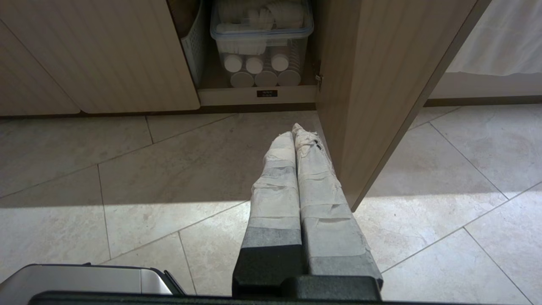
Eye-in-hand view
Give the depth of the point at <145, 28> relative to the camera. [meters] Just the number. 0.710
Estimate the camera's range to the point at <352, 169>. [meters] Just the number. 0.654
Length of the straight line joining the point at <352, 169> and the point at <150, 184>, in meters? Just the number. 0.625
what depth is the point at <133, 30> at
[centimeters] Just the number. 71.4
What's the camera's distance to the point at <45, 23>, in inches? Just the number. 27.1
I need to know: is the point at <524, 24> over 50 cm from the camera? Yes.
